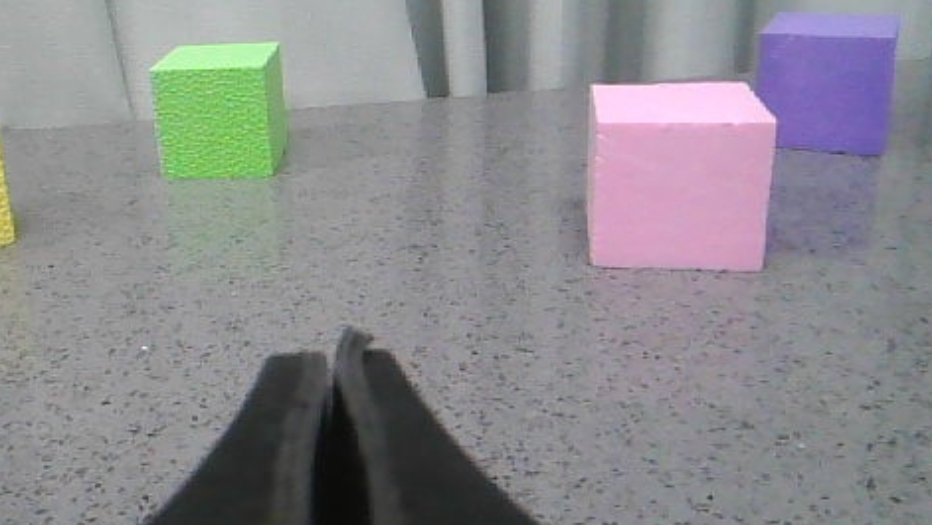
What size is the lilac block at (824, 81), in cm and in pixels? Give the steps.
Real size ≈ 7.1 cm
Edge pixels: (820, 149), (830, 14)
Apparent size = √((830 - 820)² + (149 - 14)²) = 135 px
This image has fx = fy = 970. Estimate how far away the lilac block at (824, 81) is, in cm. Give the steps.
Depth = focal length · real size / apparent size = 970 · 7.1 / 135 = 51.0 cm
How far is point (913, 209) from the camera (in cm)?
42.0
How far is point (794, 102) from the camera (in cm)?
49.7
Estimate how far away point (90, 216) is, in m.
0.472
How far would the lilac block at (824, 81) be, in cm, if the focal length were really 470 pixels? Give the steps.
Depth = focal length · real size / apparent size = 470 · 7.1 / 135 = 24.7 cm
